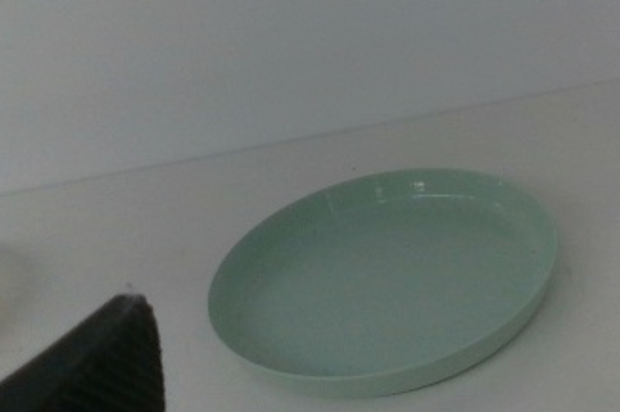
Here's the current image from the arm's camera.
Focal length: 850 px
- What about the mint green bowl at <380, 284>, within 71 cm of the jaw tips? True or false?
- True
